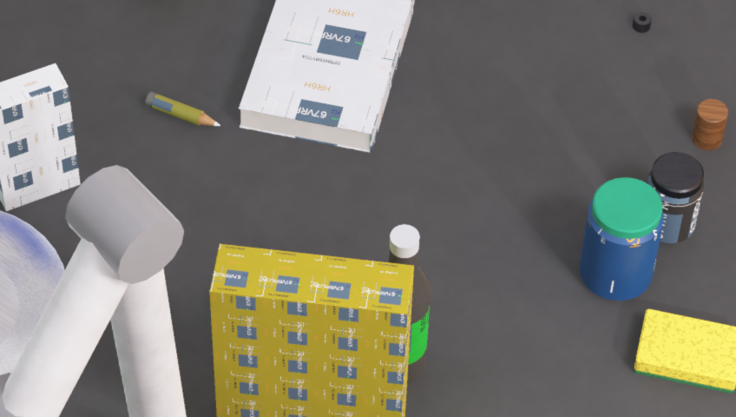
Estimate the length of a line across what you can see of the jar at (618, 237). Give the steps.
True size: about 8.1 cm
Endpoints: (585, 232), (658, 245)
Size in pixels = sqrt((658 - 585)^2 + (245 - 232)^2) = 74 px
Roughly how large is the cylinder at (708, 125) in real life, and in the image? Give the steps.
True size: about 6.1 cm
Endpoints: (704, 149), (714, 99)
Size in pixels = sqrt((714 - 704)^2 + (149 - 99)^2) = 51 px
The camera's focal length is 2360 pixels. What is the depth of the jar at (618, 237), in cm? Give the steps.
Distance = focal length * true size / size in pixels = 2360 * 8.1 / 74 = 258.3 cm
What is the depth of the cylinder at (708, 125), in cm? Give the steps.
Distance = focal length * true size / size in pixels = 2360 * 6.1 / 51 = 282.3 cm
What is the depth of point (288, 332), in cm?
232.0
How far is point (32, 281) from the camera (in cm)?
262.5
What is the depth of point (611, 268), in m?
2.586
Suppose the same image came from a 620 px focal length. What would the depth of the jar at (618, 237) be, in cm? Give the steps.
Distance = focal length * true size / size in pixels = 620 * 8.1 / 74 = 67.9 cm
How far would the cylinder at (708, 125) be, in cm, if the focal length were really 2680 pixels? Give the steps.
Distance = focal length * true size / size in pixels = 2680 * 6.1 / 51 = 320.5 cm
